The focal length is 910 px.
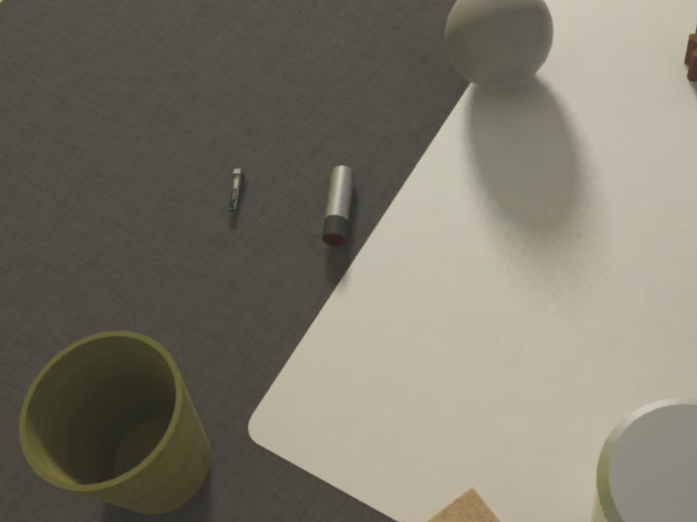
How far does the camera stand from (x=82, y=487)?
0.408 m

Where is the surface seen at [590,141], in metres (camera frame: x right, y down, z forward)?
(0.147, -0.073, 0.553)

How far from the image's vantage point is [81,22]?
696 mm

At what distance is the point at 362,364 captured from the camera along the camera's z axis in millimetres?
503

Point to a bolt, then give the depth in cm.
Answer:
[236,189], 57.7 cm

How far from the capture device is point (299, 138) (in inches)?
23.49

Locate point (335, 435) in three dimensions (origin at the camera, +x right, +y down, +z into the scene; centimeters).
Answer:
(-0.7, 9.3, 48.4)

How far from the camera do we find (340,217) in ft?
1.776

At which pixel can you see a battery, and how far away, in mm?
(338, 206), 545 mm

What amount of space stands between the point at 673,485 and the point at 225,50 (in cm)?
45.1

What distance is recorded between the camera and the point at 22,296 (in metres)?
0.571

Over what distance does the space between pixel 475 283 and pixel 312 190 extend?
12.4cm

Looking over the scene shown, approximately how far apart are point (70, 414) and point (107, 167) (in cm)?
20.7

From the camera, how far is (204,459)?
0.476 meters

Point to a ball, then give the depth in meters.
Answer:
(499, 34), 0.534 meters

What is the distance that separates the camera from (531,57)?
544mm

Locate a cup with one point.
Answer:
(115, 424)
